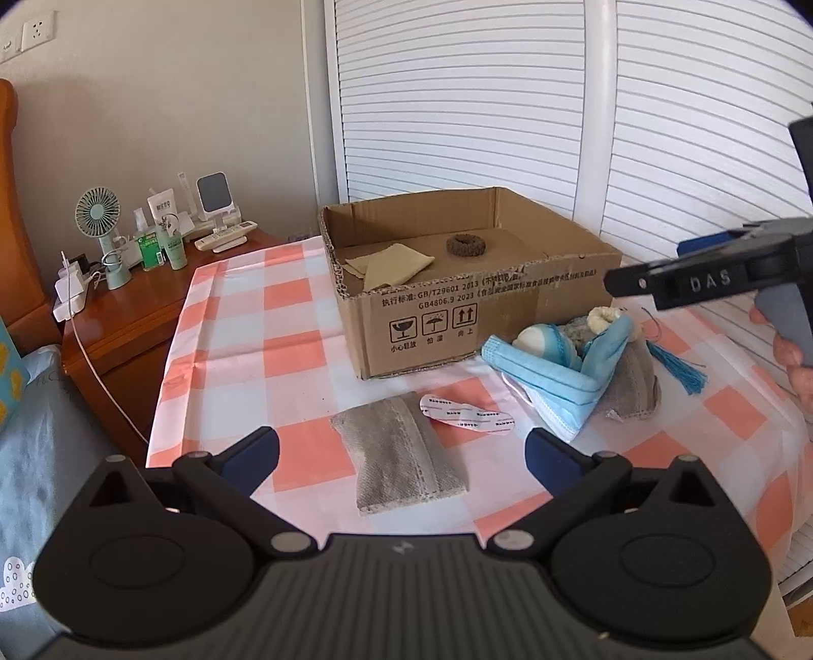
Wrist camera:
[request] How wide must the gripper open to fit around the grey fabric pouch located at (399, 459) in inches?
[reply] 2.2 inches
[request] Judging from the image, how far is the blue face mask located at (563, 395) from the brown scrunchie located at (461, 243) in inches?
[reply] 10.3 inches
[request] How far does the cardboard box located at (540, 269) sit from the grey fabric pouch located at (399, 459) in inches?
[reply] 7.0 inches
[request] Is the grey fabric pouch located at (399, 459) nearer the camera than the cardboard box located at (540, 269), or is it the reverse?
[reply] the grey fabric pouch
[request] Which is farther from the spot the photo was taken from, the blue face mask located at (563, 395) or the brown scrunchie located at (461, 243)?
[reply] the brown scrunchie
